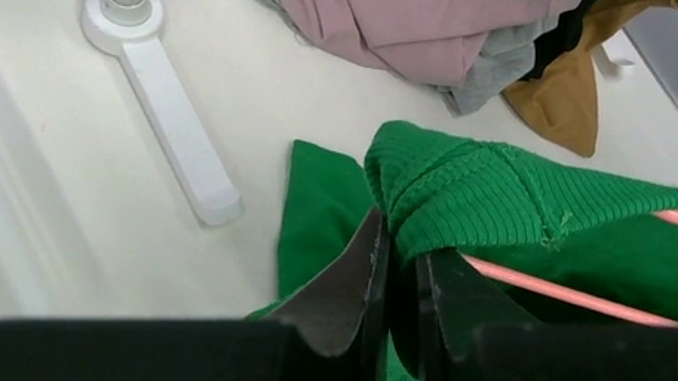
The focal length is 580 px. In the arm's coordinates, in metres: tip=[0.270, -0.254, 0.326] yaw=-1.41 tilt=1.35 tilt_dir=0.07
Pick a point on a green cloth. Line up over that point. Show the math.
Green cloth: at (417, 174)
Spot straight below the gripper: (407, 224)
Error right in the picture ≈ -0.008 m
Error up in the picture ≈ 0.002 m
Picture right, in the arm's axes = (cos(yaw), sin(yaw)) = (cos(-1.41), sin(-1.41)) = (0.160, -0.987)
Picture up, in the arm's axes = (-sin(yaw), cos(yaw)) = (0.987, 0.160)
Move = error right · picture right + error up · picture up = -0.008 · (0.160, -0.987) + 0.002 · (0.987, 0.160) = (0.001, 0.008) m
Target = tip + move = (0.270, -0.254) + (0.001, 0.008) = (0.271, -0.246) m
Length of the move = √(0.001² + 0.008²) = 0.008 m
Lined up to begin with (within 0.02 m)? 0.008 < 0.02, so yes
